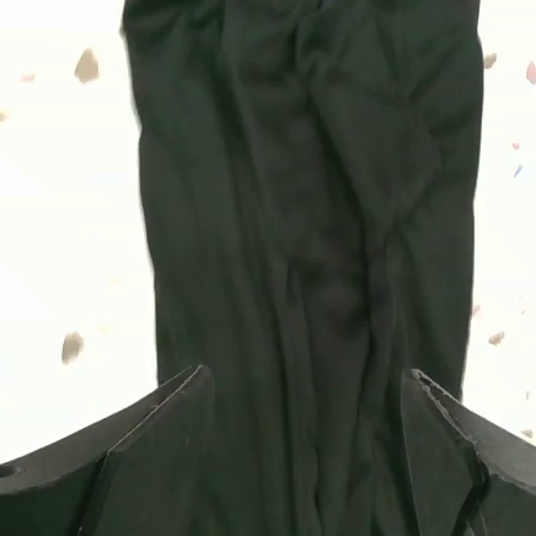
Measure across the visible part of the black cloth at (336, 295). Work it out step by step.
Real size ≈ 21.5 cm
Endpoints: (156, 295), (470, 295)
Size in pixels = 470 - 156 = 314 px
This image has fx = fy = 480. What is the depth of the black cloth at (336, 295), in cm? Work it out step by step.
Distance from the camera = focal length · real size / size in pixels = 480 · 21.5 / 314 = 32.9 cm
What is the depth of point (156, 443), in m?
0.098
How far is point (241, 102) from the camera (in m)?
0.291
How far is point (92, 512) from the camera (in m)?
0.072
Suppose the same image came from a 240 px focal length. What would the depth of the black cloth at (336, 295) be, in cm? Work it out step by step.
Distance from the camera = focal length · real size / size in pixels = 240 · 21.5 / 314 = 16.4 cm
